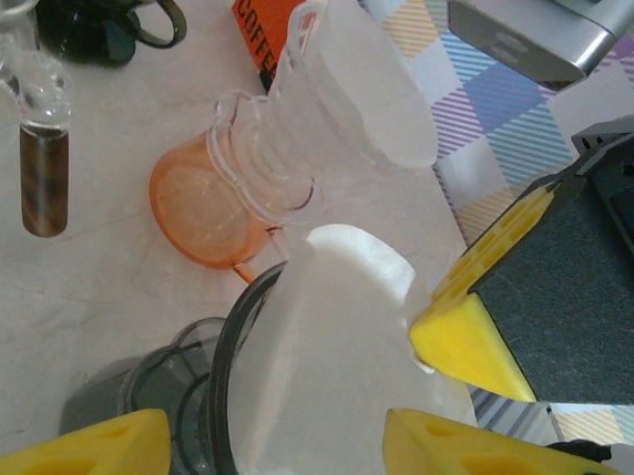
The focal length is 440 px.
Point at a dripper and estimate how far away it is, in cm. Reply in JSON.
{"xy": [236, 183], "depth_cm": 25.3}
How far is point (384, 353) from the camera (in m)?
0.14
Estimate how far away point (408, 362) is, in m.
0.14
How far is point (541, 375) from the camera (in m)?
0.11
